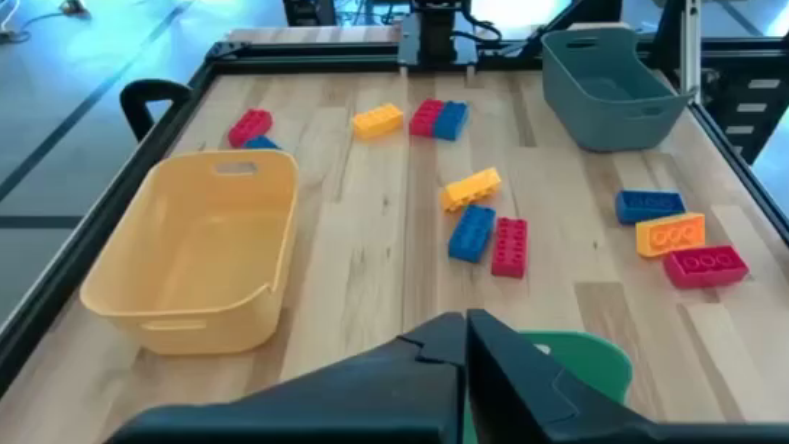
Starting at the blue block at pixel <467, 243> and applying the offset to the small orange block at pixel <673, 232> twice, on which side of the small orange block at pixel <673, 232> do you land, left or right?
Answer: right
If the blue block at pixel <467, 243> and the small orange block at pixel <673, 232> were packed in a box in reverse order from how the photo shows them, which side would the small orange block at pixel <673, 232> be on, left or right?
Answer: left
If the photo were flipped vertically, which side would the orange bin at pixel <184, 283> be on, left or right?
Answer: left
